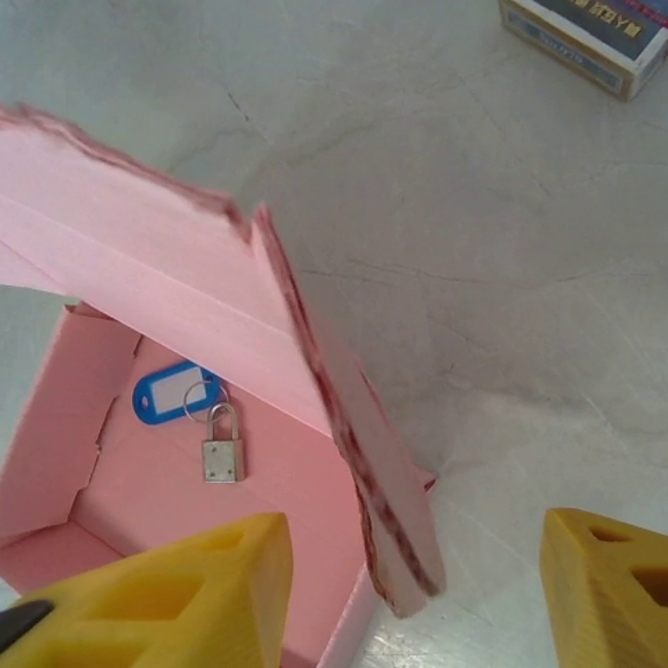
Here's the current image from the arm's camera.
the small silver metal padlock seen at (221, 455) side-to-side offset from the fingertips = Left by 7.8 cm.
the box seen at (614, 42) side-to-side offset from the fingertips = Right by 6.7 cm.
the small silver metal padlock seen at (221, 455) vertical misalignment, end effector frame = Down by 7.2 cm.
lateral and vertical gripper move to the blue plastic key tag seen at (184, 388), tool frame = Left by 9.9 cm, down by 5.3 cm.
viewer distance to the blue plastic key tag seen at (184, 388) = 23.8 cm.
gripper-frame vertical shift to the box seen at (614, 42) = Up by 8.0 cm.
